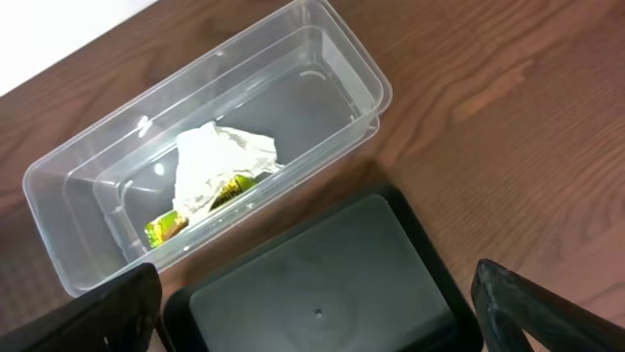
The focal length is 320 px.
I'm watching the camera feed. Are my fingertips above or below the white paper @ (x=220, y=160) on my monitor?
below
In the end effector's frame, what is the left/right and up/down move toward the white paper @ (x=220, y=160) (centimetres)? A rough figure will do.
left by 10 centimetres; down by 6 centimetres
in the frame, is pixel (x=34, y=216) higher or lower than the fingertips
higher
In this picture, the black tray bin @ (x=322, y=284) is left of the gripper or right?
right
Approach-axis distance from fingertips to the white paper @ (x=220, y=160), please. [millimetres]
approx. 252 millimetres
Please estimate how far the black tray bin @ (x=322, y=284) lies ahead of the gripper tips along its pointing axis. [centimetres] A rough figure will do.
approx. 19 centimetres
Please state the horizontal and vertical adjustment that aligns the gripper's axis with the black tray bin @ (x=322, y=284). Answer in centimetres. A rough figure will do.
right by 1 centimetre, down by 18 centimetres
